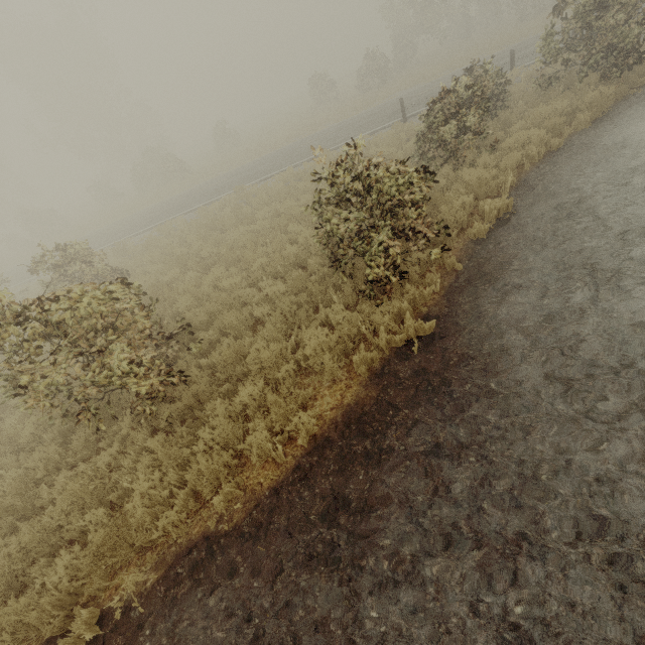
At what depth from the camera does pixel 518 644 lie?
8.34 feet

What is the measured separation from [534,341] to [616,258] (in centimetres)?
219

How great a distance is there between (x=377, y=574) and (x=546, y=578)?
146 centimetres

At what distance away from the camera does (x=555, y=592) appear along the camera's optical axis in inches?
105

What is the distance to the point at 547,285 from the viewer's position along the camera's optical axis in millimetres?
5137

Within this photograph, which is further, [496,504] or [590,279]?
[590,279]

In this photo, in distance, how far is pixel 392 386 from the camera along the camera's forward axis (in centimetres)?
471

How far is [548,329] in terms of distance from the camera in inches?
179

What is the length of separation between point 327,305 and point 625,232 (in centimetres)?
530

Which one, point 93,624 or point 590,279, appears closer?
point 93,624

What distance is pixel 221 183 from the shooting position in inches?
786

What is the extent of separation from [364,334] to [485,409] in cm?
234

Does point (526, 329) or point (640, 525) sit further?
point (526, 329)

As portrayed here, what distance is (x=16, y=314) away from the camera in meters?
4.31

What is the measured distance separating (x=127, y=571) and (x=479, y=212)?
8880 mm

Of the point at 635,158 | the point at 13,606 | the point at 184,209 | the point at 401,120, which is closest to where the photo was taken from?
the point at 13,606

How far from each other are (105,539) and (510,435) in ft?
16.0

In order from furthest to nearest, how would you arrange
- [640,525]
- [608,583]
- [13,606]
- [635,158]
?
[635,158] > [13,606] > [640,525] > [608,583]

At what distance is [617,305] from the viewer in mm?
4449

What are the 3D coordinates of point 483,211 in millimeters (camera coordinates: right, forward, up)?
(3594, 7211, 2490)

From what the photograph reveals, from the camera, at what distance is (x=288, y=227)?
9.88 metres
